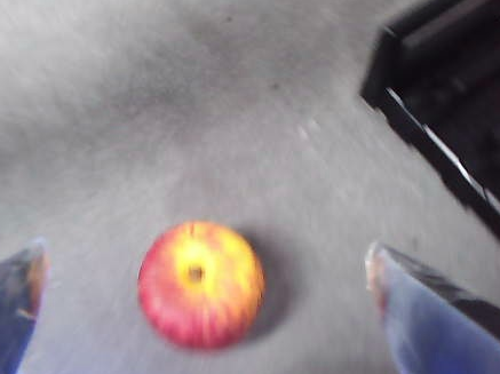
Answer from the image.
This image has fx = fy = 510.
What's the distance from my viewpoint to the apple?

Roughly 10.7 inches.

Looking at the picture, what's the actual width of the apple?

Roughly 2.7 inches.

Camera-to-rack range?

Roughly 13.4 inches.

